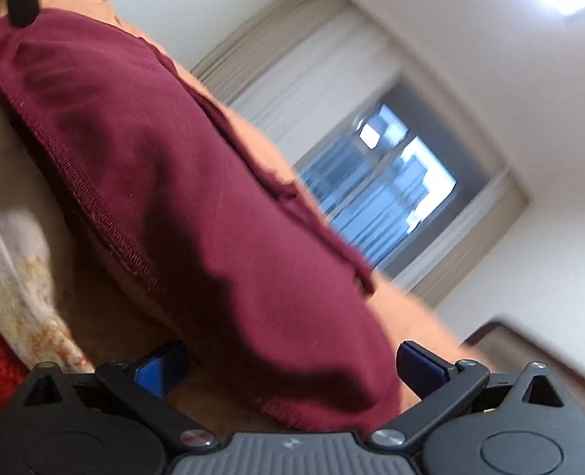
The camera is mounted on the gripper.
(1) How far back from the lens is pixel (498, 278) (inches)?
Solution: 97.7 inches from the camera.
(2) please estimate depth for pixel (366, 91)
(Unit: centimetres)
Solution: Depth: 302.3 centimetres.
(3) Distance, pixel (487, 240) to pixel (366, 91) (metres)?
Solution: Just about 1.985 metres.
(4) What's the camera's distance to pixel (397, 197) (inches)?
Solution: Roughly 152.5 inches.
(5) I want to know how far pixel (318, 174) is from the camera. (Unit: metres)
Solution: 3.777 metres or so.
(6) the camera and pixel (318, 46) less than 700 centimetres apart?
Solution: Yes.
